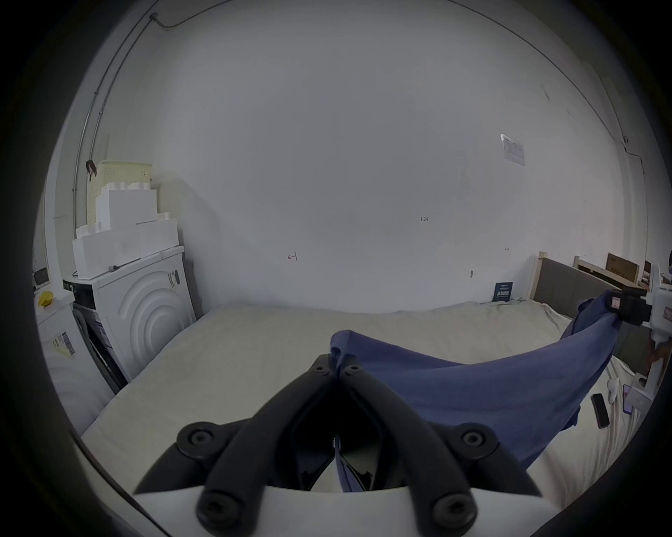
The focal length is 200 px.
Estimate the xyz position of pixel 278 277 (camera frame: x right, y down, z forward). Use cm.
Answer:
(-29.5, 4.0, 98.4)

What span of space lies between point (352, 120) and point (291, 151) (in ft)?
1.072

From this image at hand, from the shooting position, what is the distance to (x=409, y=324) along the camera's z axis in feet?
2.716

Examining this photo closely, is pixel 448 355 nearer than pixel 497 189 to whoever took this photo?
Yes

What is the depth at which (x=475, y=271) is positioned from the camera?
0.962 m

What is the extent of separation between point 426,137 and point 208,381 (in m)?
1.336

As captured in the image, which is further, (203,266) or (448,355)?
(203,266)

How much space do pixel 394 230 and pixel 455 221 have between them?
0.343 metres

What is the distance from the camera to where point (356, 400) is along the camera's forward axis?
2.80 inches

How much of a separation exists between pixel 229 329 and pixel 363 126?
109.8 centimetres

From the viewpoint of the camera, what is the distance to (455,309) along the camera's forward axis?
92.4cm

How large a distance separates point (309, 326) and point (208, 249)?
69.7 cm

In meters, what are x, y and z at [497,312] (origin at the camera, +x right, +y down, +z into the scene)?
(0.873, 0.236, 0.831)

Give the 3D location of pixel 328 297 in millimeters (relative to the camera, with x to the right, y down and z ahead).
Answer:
(-40, 145, 1006)

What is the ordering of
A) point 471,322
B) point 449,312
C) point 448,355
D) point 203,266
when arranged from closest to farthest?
point 448,355
point 471,322
point 449,312
point 203,266

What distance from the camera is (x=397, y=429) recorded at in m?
0.049

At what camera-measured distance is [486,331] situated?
27.23 inches

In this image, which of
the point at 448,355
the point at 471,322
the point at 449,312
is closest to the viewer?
the point at 448,355

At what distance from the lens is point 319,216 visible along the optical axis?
2.956 feet

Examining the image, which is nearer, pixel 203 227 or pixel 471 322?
pixel 471 322

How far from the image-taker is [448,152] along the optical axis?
793 millimetres

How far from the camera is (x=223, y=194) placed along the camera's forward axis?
0.870m

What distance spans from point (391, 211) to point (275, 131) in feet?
2.241
